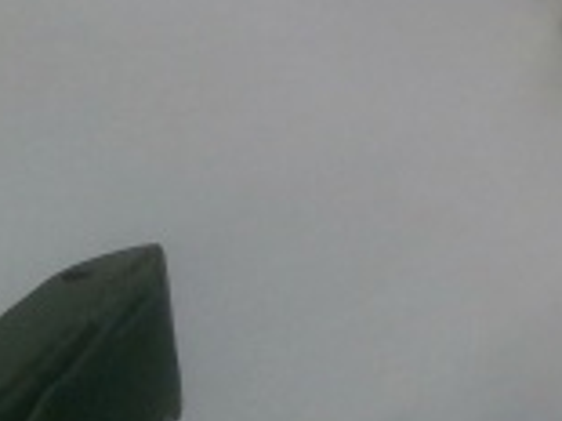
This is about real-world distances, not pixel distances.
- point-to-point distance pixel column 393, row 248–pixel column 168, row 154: 6 cm
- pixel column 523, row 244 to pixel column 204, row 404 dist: 8 cm
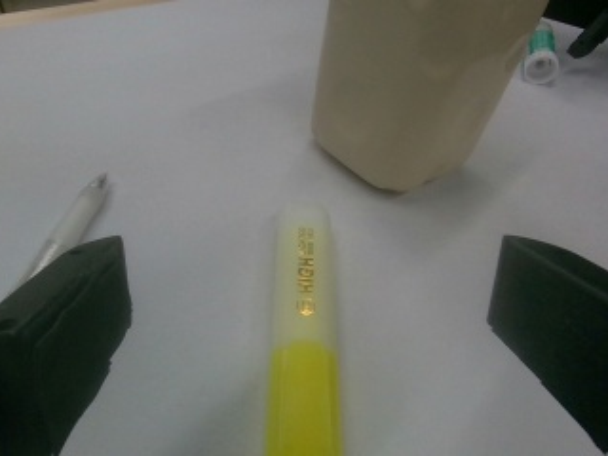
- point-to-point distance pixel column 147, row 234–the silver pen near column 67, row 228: 4 cm
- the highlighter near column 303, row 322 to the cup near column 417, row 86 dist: 12 cm
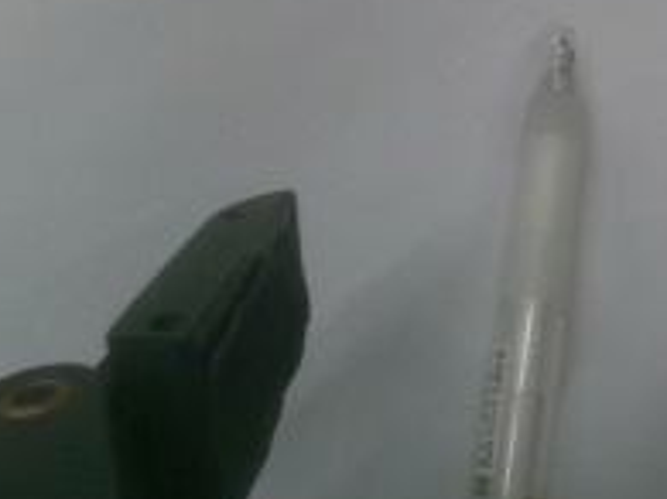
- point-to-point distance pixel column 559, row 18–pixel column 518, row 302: 6 cm
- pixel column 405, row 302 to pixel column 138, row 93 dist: 7 cm
